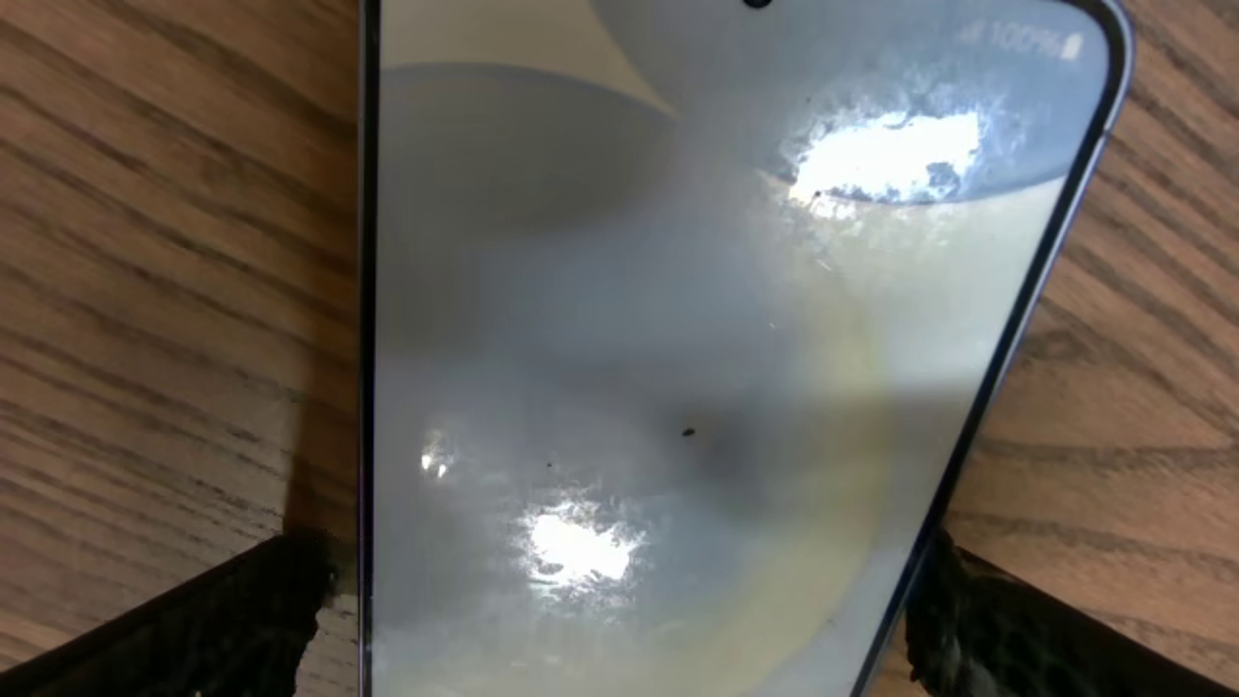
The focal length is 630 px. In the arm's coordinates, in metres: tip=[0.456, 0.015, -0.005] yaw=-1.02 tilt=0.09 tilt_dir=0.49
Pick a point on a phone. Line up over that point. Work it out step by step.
Phone: at (721, 202)
Where the gripper would land: (615, 572)
Offset right in the picture ≈ 0.011 m
Offset up in the picture ≈ 0.056 m
Picture right, in the arm's axes = (cos(yaw), sin(yaw)) = (cos(-1.02), sin(-1.02)) = (0.523, -0.852)
Picture up, in the arm's axes = (-sin(yaw), cos(yaw)) = (0.852, 0.523)
Move = offset right × picture right + offset up × picture up = 0.011 × (0.523, -0.852) + 0.056 × (0.852, 0.523) = (0.053, 0.020) m
New position = tip + move = (0.456, 0.015) + (0.053, 0.020) = (0.509, 0.035) m
Distance to move = √(0.053² + 0.020²) = 0.057 m
Lined up before moving (within 0.02 m)? 0.057 ≥ 0.02, so no
